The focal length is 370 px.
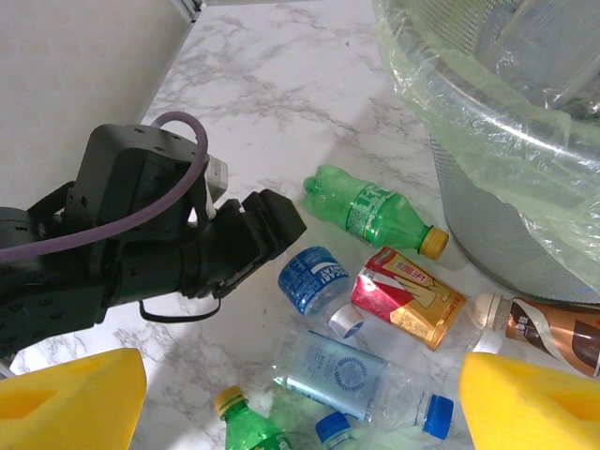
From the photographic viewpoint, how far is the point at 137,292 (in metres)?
0.26

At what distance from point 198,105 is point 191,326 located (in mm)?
359

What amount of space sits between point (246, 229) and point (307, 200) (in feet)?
0.43

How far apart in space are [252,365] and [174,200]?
253 mm

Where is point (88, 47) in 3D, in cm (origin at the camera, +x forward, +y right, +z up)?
(61.4, -35.5, 30.4)

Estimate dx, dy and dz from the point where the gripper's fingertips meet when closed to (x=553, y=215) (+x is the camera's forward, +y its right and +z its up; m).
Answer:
(0.040, 0.092, 0.041)

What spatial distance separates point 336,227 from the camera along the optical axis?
1.440 ft

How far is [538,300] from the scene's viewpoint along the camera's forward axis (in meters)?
0.32

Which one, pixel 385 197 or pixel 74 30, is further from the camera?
pixel 74 30

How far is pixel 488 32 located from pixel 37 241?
0.35 m

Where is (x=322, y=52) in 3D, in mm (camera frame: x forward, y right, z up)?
(552, 33, 263)

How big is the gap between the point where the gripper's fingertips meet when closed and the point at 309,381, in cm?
25.9

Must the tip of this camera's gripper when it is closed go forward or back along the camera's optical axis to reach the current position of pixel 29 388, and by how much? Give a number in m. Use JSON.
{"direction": "back", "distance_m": 0.023}

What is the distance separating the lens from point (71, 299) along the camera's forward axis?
8.40 inches

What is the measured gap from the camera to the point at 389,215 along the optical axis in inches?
14.18

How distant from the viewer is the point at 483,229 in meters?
0.26

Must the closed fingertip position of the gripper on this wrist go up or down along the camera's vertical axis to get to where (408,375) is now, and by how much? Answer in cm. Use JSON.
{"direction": "down", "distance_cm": 9.7}

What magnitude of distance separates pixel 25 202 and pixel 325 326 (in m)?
0.52

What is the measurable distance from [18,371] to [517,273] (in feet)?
2.14

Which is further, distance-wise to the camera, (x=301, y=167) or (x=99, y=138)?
(x=301, y=167)

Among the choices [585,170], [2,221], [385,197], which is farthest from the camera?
[385,197]

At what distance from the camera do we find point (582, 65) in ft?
0.72

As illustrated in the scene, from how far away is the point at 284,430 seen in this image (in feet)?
1.23

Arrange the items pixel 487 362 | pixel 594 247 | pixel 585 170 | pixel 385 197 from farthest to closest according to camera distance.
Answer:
1. pixel 385 197
2. pixel 594 247
3. pixel 585 170
4. pixel 487 362

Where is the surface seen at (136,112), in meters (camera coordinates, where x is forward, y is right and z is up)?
(0.705, -0.314, 0.223)

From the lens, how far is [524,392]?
0.226 ft

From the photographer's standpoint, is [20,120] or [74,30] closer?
[20,120]
